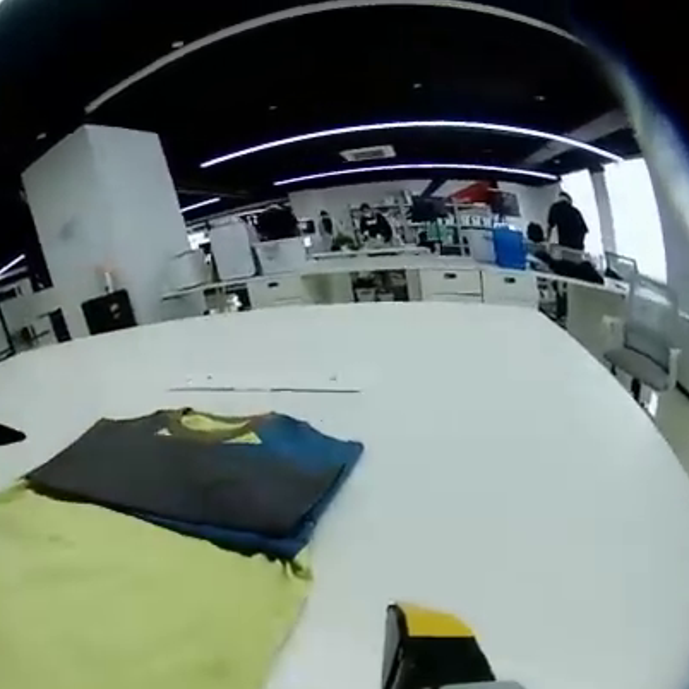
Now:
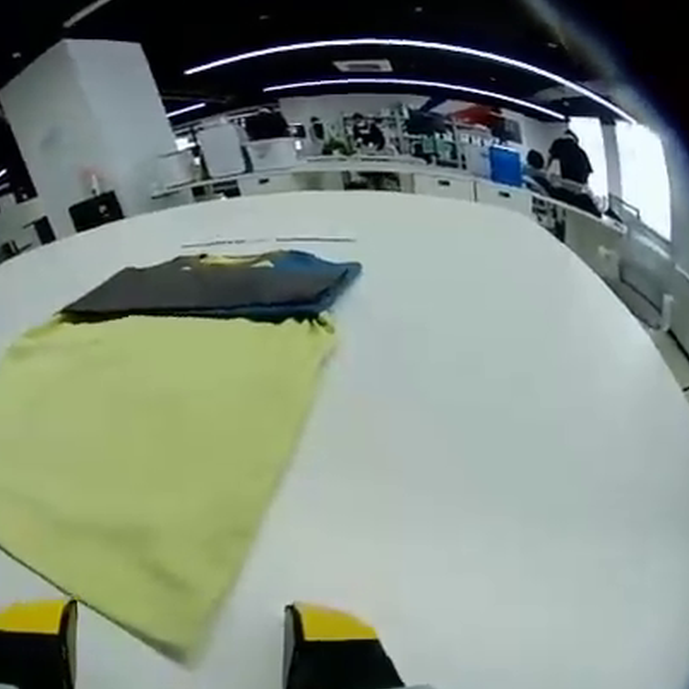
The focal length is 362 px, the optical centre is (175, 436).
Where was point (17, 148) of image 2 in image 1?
[36, 234]
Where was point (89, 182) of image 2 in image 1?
[103, 278]
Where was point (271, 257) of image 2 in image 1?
[259, 427]
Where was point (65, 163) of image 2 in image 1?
[82, 255]
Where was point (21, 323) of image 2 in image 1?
out of view
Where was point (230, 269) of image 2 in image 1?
[208, 446]
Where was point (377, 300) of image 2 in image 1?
[373, 514]
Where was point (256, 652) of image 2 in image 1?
out of view
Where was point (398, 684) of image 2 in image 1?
on the gripper
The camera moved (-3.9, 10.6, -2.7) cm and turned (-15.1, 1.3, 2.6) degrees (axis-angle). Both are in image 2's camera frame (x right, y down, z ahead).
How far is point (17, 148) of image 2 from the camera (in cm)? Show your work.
Match in image 1: (36, 234)
Lens distortion: too large to triangulate
Depth ≈ 232.6 cm
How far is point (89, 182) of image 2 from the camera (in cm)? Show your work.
Match in image 1: (103, 278)
Lens distortion: too large to triangulate
Depth ≈ 237.1 cm
